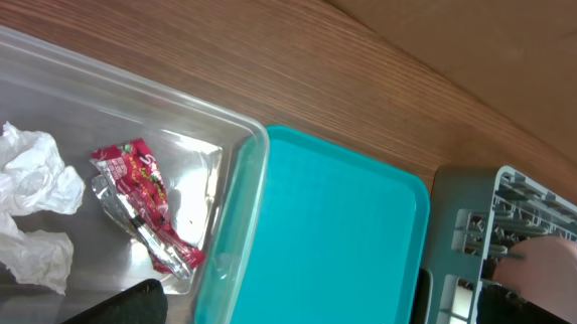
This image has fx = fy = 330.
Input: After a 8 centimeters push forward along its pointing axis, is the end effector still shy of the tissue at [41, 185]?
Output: yes
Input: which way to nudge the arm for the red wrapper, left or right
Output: left
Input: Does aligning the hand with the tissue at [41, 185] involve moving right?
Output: no
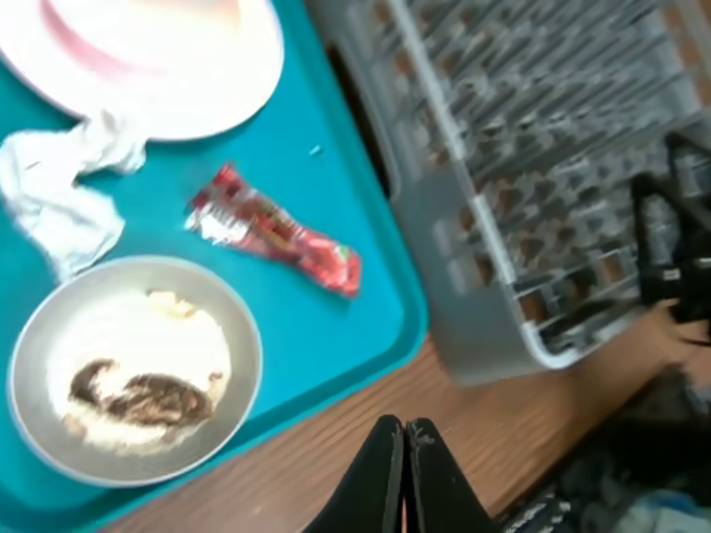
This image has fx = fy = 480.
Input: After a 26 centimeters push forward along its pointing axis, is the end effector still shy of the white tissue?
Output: no
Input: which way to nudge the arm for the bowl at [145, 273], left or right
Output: left
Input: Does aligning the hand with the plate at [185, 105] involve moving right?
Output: no
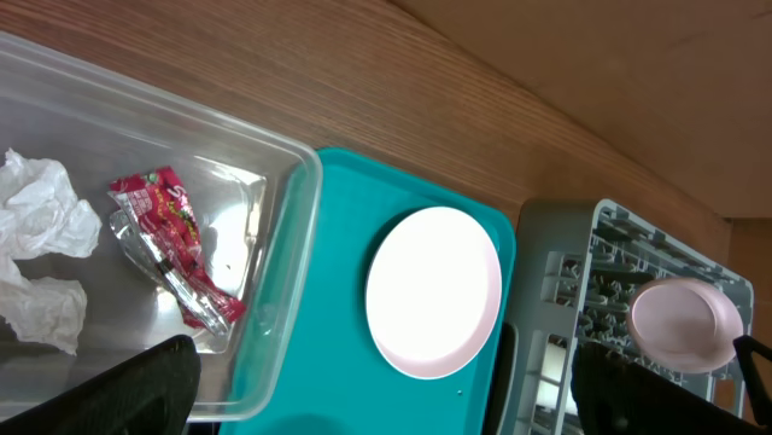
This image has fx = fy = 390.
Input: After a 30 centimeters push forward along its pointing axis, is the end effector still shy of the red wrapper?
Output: no
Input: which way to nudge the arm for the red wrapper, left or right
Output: left
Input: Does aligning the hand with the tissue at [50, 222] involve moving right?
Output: no
